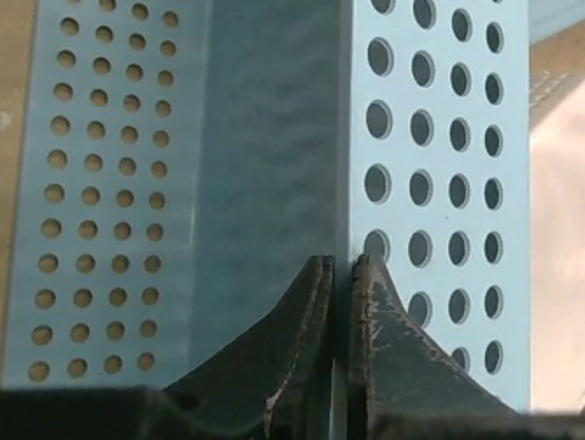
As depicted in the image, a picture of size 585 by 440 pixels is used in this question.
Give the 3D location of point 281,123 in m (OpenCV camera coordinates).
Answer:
(-0.004, -0.040, 0.279)

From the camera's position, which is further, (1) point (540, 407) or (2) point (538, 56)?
(2) point (538, 56)

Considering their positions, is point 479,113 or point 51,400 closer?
point 51,400

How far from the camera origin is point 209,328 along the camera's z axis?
307 millimetres

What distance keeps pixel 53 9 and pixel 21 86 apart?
0.121 ft

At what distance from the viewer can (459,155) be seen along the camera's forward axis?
0.564 ft

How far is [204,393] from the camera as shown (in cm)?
7.9

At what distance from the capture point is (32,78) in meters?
0.288

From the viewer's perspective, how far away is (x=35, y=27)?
289mm

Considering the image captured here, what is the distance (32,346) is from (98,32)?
0.132 m

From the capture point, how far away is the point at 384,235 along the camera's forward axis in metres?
0.155

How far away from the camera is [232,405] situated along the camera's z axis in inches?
2.93

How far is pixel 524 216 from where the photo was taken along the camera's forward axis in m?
0.192

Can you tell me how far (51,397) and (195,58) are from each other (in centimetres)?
29.6

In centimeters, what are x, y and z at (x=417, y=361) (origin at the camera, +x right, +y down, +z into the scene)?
(1.6, 1.8, 8.8)

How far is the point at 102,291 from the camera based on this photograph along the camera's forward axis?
0.982ft

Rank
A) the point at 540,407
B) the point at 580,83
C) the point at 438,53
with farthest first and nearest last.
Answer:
the point at 580,83, the point at 438,53, the point at 540,407

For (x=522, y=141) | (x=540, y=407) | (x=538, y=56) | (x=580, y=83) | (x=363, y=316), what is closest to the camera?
(x=540, y=407)

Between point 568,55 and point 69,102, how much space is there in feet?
1.624

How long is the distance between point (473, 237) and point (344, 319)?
73 mm

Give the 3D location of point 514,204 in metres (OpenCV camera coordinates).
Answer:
(0.063, -0.004, 0.188)

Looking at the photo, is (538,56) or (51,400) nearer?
(51,400)

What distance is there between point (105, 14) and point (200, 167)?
0.255ft
